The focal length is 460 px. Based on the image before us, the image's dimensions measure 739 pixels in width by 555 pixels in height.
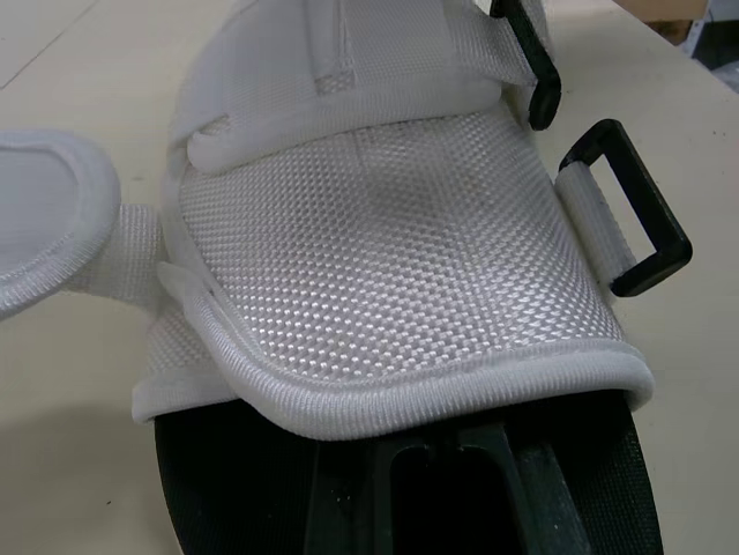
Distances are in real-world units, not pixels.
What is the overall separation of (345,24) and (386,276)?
53 millimetres

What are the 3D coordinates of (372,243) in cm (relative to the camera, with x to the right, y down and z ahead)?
(0.0, -0.6, 7.4)

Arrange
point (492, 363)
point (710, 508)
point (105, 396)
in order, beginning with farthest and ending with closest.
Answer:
point (105, 396)
point (710, 508)
point (492, 363)

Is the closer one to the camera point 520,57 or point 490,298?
point 490,298

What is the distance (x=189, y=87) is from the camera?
0.108 metres

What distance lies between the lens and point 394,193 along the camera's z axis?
7.8cm

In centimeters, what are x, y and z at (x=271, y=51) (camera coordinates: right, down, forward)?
(-2.1, -4.7, 9.4)

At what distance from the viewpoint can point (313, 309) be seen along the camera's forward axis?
71 millimetres

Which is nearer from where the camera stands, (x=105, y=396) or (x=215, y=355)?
(x=215, y=355)

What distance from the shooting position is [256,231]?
0.267 ft

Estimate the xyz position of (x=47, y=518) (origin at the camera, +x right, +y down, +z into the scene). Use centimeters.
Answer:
(-6.5, 4.8, 9.0)

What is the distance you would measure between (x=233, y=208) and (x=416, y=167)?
3.5 cm

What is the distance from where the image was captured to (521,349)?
0.062 metres

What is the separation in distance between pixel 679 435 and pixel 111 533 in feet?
0.372

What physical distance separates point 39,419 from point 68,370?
13mm

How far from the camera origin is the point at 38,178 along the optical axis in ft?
0.255

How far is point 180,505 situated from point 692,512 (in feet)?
0.299

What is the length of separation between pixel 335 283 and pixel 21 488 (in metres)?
0.084

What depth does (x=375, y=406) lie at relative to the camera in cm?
6.0

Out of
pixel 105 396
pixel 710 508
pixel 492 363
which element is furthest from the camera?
pixel 105 396

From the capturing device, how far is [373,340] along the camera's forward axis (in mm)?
66

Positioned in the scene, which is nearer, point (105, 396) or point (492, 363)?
point (492, 363)

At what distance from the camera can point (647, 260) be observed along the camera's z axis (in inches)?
3.16
